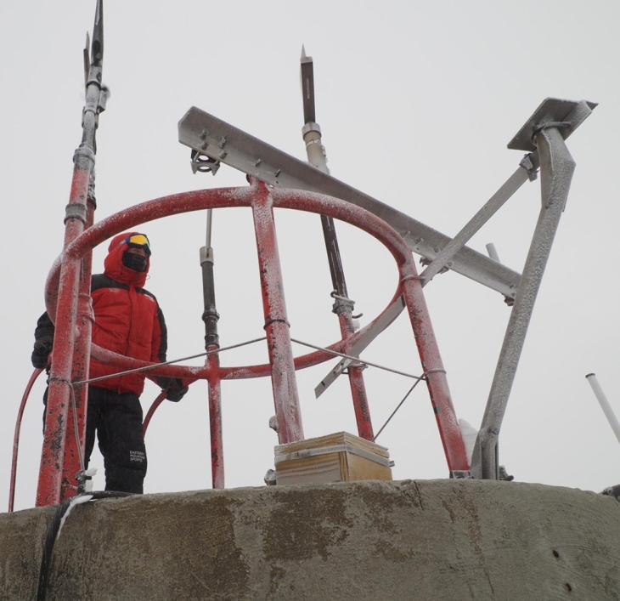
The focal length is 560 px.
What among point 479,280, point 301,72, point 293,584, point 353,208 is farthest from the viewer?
point 301,72

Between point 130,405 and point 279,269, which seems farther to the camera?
point 130,405

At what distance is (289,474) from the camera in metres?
2.10

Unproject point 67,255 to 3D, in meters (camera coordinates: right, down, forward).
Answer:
(-1.35, -0.25, 3.12)

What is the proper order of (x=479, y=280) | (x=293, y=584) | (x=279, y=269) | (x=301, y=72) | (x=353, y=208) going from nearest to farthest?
1. (x=293, y=584)
2. (x=279, y=269)
3. (x=353, y=208)
4. (x=479, y=280)
5. (x=301, y=72)

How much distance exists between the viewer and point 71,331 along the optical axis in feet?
9.53

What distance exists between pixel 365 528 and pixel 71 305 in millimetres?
2055

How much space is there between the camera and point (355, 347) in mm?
4328

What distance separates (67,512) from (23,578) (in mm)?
216

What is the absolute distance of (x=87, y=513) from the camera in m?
1.66

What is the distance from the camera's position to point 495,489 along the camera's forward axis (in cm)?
183

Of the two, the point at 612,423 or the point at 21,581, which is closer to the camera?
the point at 21,581

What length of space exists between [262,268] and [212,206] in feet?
1.78

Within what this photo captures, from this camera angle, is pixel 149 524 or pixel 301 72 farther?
pixel 301 72

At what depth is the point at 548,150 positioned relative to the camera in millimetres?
2512

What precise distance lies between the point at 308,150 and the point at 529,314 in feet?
11.0

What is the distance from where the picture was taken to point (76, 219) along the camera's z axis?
11.3 feet

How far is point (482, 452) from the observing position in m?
2.26

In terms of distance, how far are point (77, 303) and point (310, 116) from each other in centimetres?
339

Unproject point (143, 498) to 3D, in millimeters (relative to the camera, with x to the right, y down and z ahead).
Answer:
(-487, 580, 1646)

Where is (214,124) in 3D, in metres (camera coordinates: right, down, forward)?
(-0.55, -1.02, 3.25)

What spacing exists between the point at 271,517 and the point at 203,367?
364 cm

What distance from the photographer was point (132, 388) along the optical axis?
4859 mm
